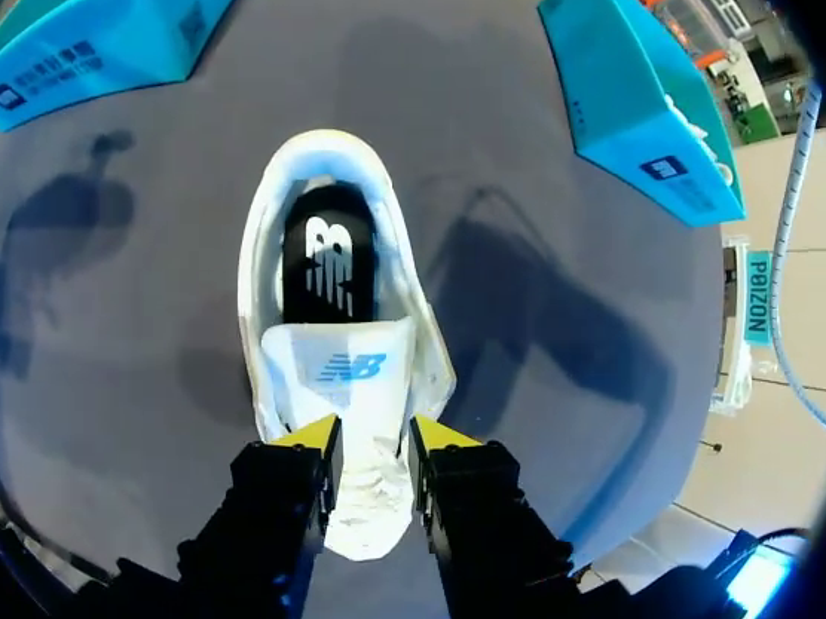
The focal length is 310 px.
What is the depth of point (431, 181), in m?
0.241
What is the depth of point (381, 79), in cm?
23.0
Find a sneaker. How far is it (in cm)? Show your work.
Location: (342, 337)
Opposite edges: (250, 375), (432, 315)
Apparent size = √((432 − 250)² + (375 − 315)²) = 192 px
Real size ≈ 9.1 cm
Distance from the camera = focal length × real size ÷ apparent size = 310 × 9.1 ÷ 192 = 14.7 cm
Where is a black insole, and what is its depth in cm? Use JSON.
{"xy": [329, 229], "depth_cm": 17.9}
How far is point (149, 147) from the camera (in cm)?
19.2
